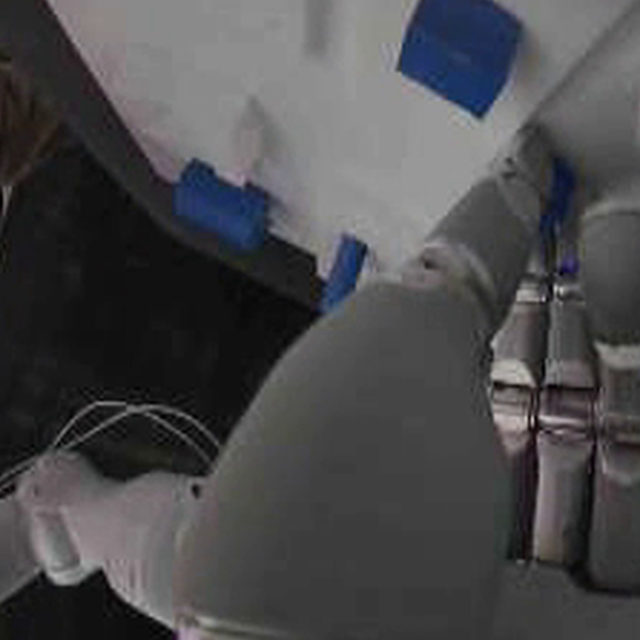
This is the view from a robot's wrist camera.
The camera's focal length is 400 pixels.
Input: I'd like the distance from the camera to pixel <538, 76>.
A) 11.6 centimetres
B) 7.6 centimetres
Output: B) 7.6 centimetres
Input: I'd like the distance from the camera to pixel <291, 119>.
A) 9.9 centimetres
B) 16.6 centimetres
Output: B) 16.6 centimetres
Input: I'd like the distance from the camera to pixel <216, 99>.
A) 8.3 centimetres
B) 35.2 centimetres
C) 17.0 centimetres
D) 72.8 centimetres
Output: C) 17.0 centimetres
